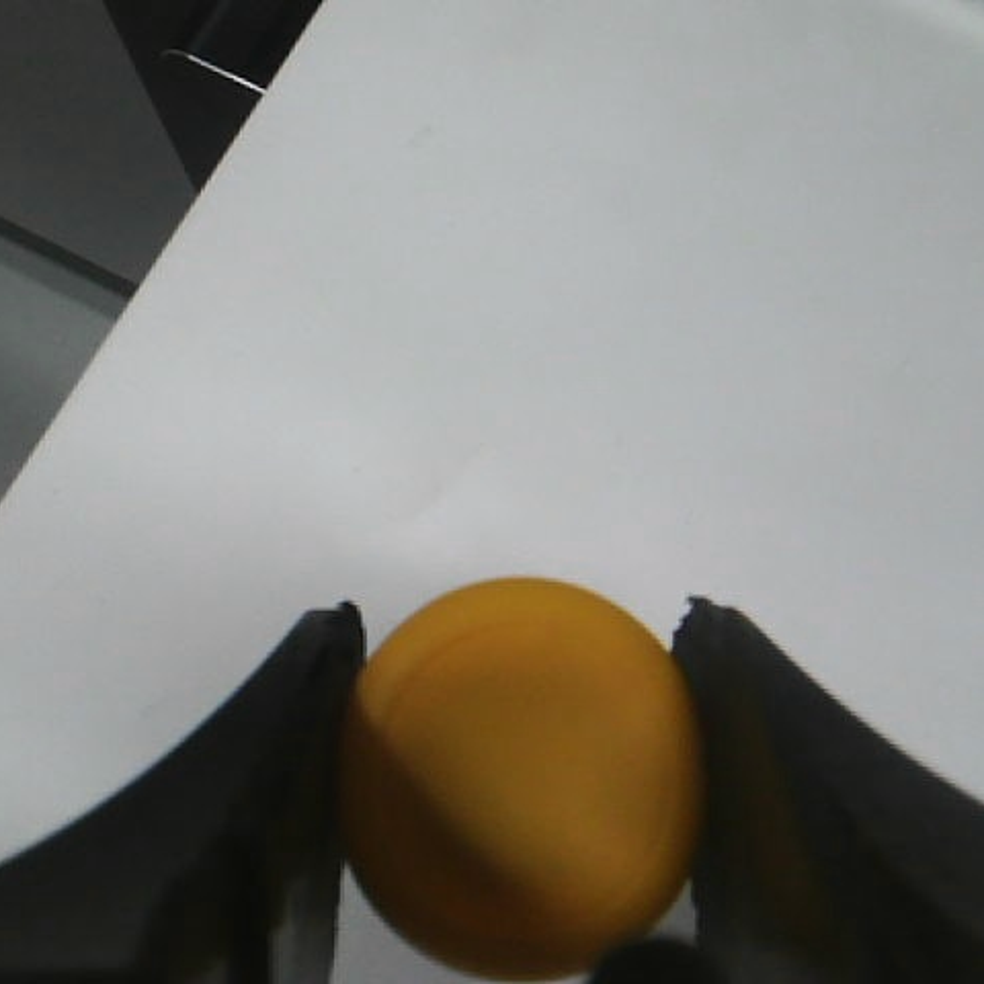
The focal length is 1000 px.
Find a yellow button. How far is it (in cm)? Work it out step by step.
Location: (523, 788)
Opposite edges: (341, 777), (700, 777)
Apparent size = 700 - 341 = 359 px
Physical size ≈ 3.8 cm
Depth = focal length * physical size / apparent size = 1000 * 3.8 / 359 = 10.6 cm
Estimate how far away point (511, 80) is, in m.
0.22
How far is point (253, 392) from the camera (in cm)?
19.5
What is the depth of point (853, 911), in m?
0.07
